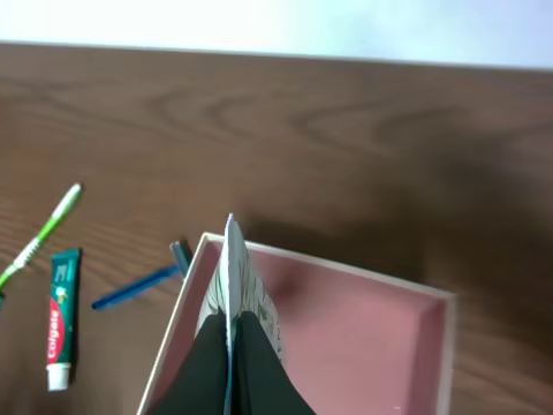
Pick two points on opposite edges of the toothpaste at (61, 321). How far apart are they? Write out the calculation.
Real size ≈ 14.5 cm
Opposite edges: (58, 390), (66, 251)
Size in the image = √((66 − 58)² + (390 − 251)²) = 139 px
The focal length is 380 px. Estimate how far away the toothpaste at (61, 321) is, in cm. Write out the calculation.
Distance from the camera = focal length × real size / size in the image = 380 × 14.5 / 139 = 39.6 cm
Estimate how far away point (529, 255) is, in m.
0.34
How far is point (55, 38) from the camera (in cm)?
59.6
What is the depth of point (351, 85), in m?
0.45
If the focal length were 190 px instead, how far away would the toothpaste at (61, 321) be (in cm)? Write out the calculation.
Distance from the camera = focal length × real size / size in the image = 190 × 14.5 / 139 = 19.8 cm
